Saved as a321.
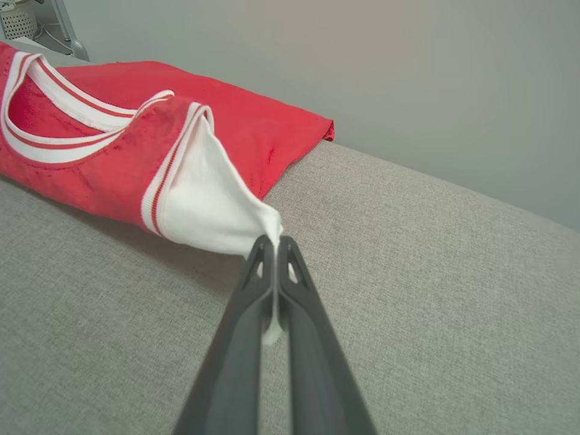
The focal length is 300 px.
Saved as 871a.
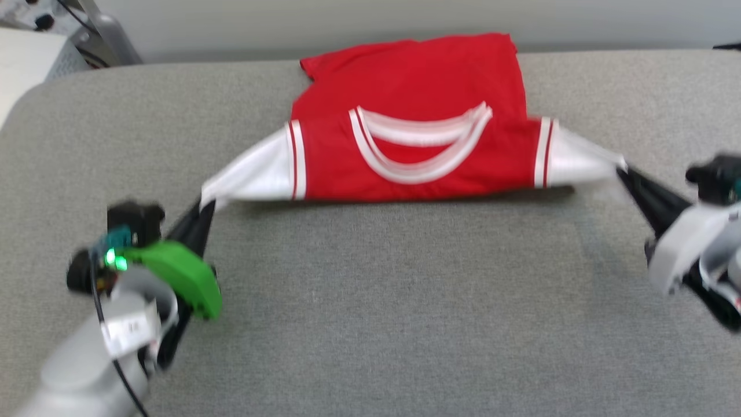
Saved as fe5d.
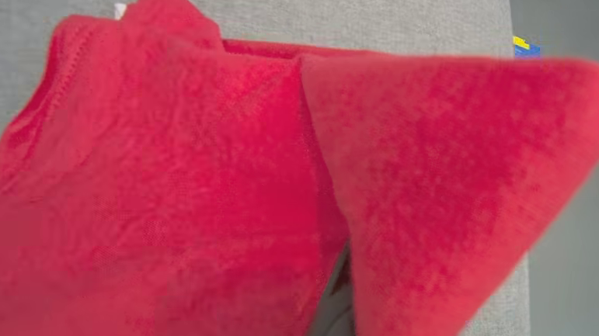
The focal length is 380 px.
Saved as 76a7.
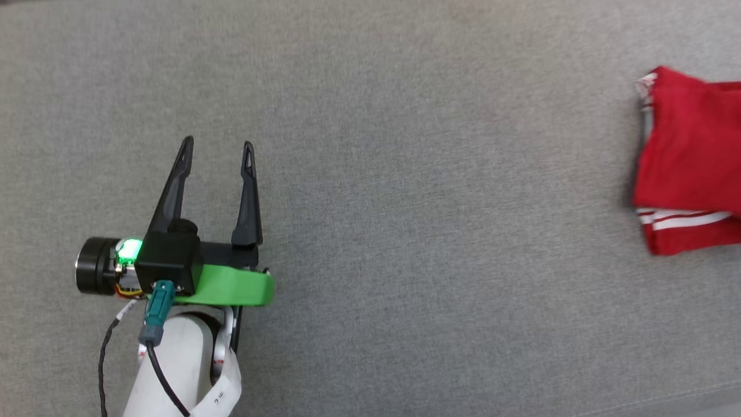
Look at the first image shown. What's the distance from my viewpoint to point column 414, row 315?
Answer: 21.7 cm.
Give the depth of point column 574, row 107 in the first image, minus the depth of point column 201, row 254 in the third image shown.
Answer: 22.0 cm.
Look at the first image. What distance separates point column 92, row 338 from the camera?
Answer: 16.9 cm.
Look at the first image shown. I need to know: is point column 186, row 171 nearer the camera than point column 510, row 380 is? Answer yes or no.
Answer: Yes.
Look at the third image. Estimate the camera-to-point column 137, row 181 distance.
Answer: 17.0 cm.
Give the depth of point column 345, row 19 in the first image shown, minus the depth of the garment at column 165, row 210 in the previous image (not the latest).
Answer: 25.1 cm.
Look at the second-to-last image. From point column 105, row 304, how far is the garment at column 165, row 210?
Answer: 4.3 cm.
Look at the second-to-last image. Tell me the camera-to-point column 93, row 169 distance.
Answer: 17.1 cm.
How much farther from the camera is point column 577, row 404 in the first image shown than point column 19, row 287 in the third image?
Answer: 4.0 cm.
